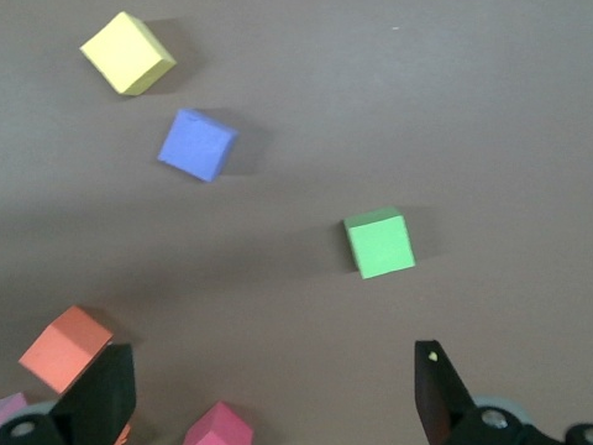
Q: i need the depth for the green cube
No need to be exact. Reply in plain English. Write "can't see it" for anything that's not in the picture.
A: Maybe 0.52 m.
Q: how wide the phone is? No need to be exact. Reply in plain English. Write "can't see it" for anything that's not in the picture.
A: can't see it
